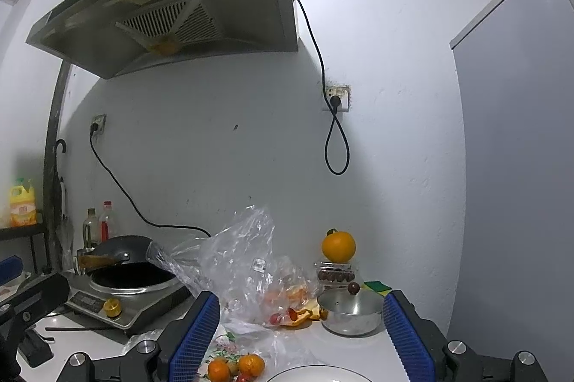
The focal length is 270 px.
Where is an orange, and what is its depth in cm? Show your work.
Position in the image: (339, 248)
Endpoints: (329, 261), (347, 232)
Apparent size = √((347 - 329)² + (261 - 232)²) = 34 px
Actual size ≈ 9.3 cm
Distance from the camera = focal length × actual size / apparent size = 270 × 9.3 / 34 = 73.9 cm
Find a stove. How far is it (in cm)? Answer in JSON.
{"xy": [144, 304], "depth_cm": 46.5}
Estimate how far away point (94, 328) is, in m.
0.44
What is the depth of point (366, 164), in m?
0.82
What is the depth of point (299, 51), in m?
0.80
